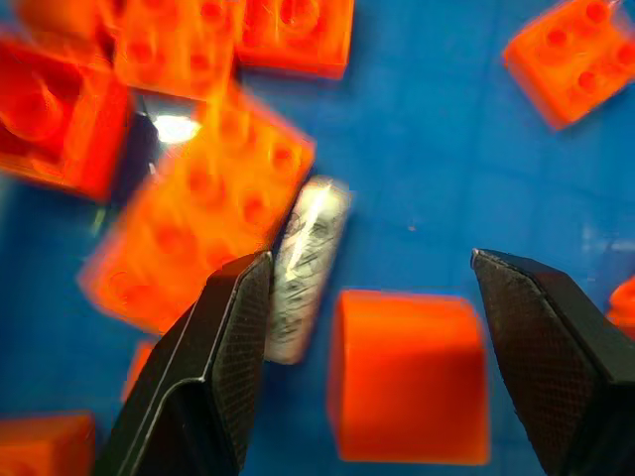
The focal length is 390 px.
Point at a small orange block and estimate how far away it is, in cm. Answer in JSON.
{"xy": [409, 372], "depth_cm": 8.4}
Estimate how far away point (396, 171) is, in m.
0.12
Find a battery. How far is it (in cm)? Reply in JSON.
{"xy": [308, 269], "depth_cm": 10.3}
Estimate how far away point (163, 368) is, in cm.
6.2
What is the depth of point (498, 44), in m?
0.13
